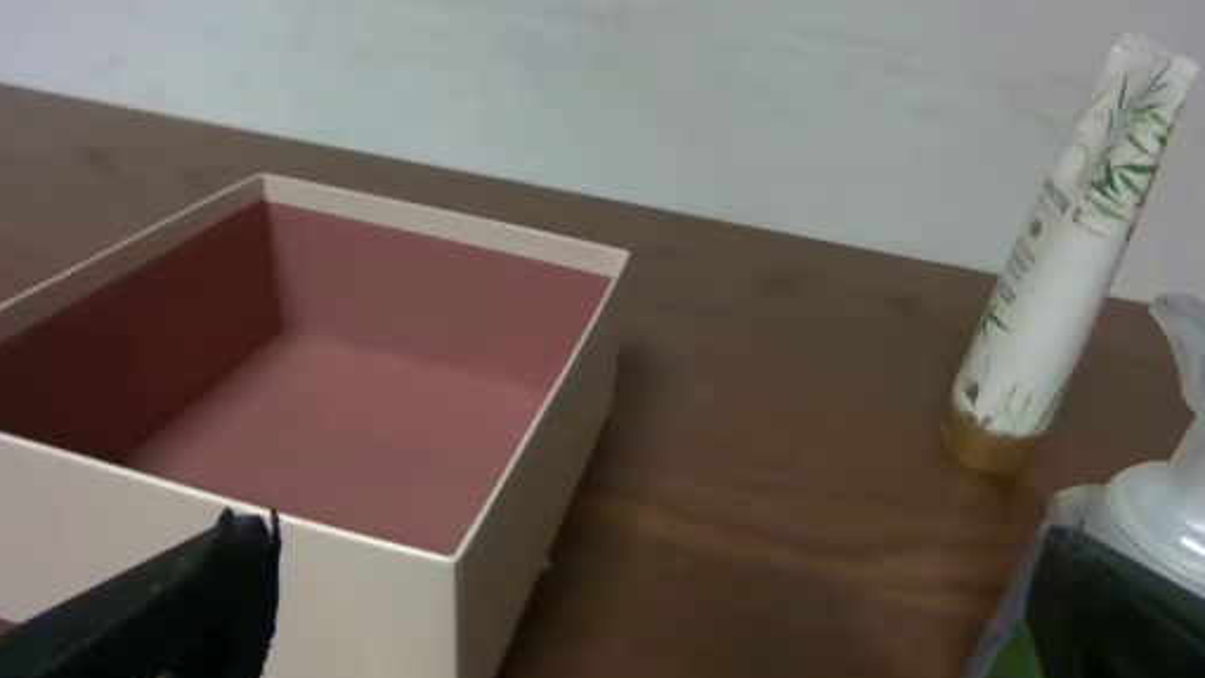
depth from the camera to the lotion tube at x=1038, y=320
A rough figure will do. 34 centimetres
